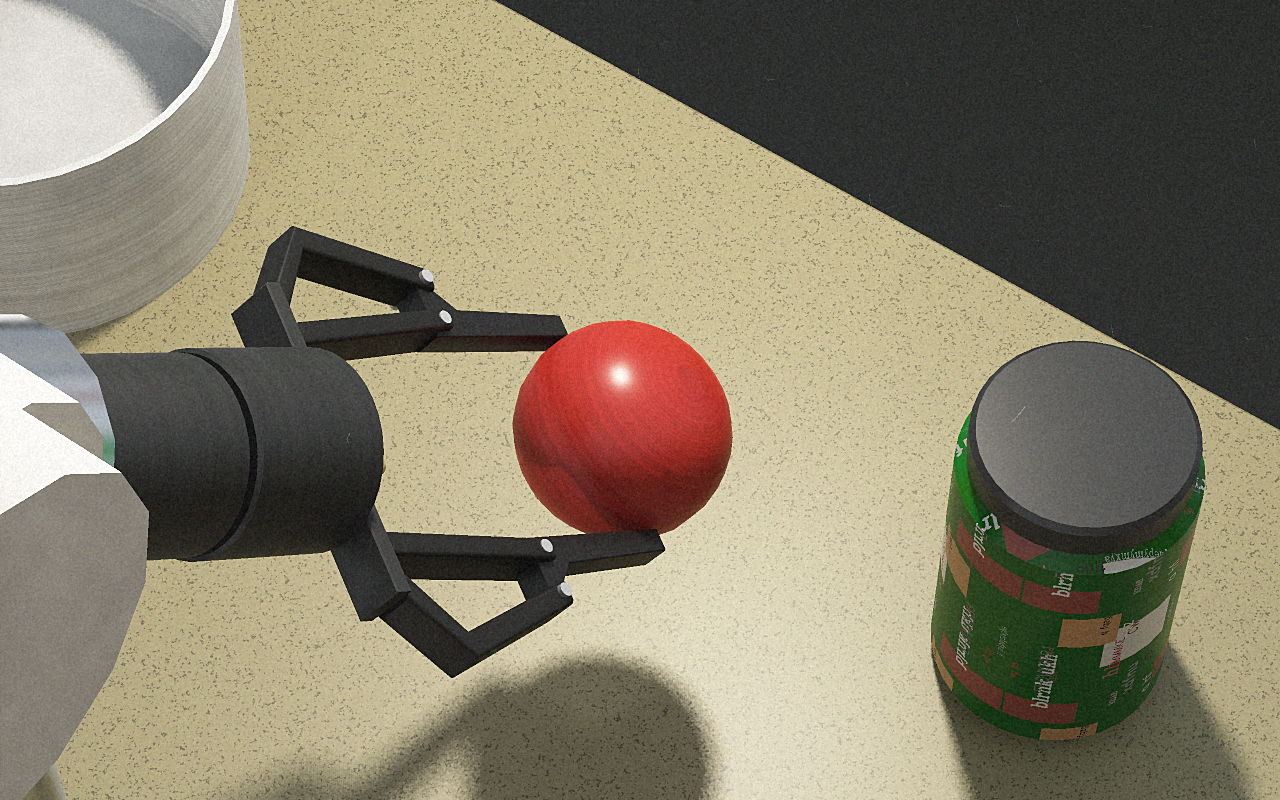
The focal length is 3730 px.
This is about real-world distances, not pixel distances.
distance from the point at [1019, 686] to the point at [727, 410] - 0.141 metres
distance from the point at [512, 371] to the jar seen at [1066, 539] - 0.265 metres
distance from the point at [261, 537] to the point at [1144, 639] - 0.322 metres
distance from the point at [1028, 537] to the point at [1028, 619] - 0.042 metres
